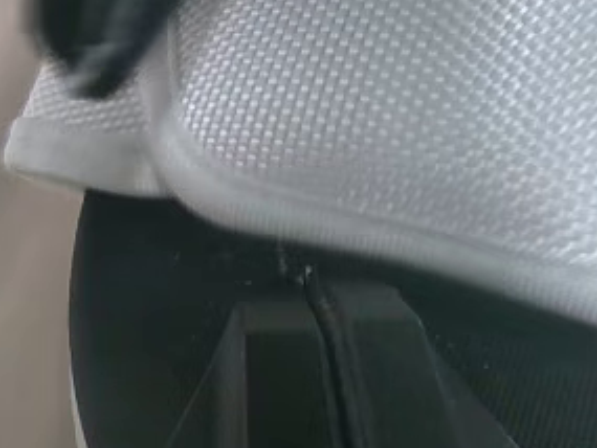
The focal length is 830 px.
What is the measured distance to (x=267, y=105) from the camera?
94mm

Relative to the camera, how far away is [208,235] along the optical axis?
11.1 cm

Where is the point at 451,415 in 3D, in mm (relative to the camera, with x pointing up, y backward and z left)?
(-16, -67, -12)

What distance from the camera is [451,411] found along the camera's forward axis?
6.8cm

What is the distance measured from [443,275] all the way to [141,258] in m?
0.045

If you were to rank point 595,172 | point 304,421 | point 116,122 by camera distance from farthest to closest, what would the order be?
1. point 116,122
2. point 595,172
3. point 304,421

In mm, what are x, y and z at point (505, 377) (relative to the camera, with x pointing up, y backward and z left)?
(-17, -92, -23)

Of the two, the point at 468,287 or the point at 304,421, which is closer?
the point at 304,421

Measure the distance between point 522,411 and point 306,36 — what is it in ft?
0.155

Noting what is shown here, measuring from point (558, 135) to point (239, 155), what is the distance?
0.111 ft

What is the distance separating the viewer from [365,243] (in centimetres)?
8.9

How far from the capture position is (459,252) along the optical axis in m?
0.086

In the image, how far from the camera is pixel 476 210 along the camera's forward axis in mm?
85

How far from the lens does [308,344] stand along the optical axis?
7.2 centimetres

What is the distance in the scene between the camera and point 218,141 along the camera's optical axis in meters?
0.095

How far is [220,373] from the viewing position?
2.87 inches

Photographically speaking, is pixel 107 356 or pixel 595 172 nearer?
pixel 595 172

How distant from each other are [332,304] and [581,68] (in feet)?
0.117

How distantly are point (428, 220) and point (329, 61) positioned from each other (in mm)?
21

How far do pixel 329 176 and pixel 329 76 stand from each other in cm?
1.1

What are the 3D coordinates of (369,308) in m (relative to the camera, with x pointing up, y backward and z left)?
(-0.008, -0.080, -0.007)

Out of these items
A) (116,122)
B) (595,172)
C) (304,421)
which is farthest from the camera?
(116,122)
